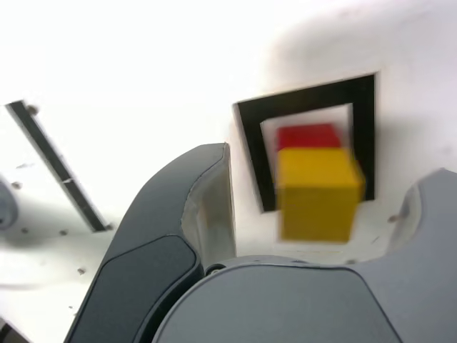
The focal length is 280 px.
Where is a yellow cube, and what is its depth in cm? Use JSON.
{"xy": [317, 194], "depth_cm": 14.5}
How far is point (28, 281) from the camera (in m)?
0.385
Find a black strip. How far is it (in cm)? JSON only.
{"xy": [57, 166], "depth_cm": 26.3}
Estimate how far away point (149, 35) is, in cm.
18.8
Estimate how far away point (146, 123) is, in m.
0.225
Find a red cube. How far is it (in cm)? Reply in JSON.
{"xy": [308, 136], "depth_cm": 19.0}
